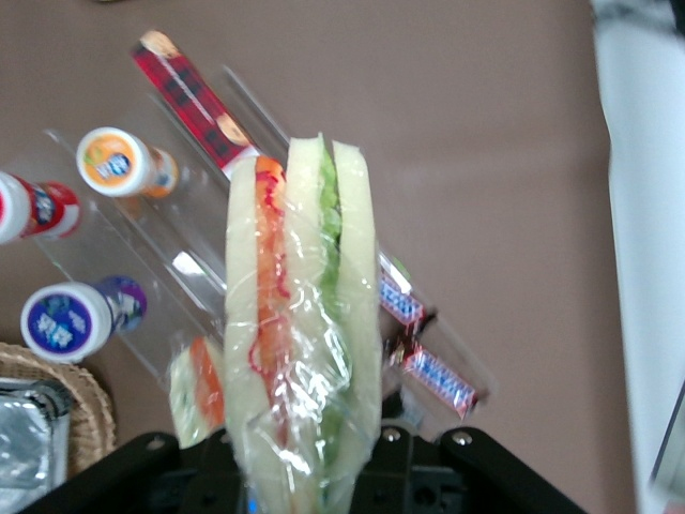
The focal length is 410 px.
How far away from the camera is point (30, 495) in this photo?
47.7 centimetres

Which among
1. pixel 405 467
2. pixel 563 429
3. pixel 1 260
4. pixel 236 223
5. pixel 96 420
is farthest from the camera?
pixel 563 429

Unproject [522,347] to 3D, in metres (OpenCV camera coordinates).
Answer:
(0.232, 0.119, 0.542)

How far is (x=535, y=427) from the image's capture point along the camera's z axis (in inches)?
21.67

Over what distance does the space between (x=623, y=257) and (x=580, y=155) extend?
14.4 centimetres

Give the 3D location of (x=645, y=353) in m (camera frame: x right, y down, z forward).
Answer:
(0.399, 0.129, 0.545)

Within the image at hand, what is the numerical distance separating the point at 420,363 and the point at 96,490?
431mm

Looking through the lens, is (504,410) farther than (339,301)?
Yes

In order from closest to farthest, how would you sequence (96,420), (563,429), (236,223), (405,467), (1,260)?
1. (405,467)
2. (236,223)
3. (96,420)
4. (1,260)
5. (563,429)

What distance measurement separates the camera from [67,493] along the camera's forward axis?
0.089m

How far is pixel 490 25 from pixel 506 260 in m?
0.297

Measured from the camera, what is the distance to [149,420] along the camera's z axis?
0.530m

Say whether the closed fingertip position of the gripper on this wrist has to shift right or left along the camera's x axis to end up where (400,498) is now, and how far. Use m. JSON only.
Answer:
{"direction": "right", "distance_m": 0.020}

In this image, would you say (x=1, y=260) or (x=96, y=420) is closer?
(x=96, y=420)

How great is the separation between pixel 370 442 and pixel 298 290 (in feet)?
0.153

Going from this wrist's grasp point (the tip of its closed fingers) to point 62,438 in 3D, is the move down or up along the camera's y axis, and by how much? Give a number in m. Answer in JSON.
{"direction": "down", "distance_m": 0.151}

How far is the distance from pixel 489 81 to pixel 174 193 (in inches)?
16.45

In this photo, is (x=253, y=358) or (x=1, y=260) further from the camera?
(x=1, y=260)

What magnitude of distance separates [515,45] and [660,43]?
0.177 meters

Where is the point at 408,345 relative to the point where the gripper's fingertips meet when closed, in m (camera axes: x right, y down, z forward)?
(0.083, 0.051, 0.337)

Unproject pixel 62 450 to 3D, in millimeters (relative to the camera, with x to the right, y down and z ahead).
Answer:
(-323, 219, 464)

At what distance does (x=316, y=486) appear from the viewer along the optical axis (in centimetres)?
9.9

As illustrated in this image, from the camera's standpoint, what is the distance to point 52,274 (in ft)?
1.682

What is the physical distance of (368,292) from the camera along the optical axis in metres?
0.126

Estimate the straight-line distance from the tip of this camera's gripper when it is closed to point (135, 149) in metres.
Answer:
0.287

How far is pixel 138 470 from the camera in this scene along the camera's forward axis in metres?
0.099

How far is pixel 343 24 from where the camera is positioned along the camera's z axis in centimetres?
50.5
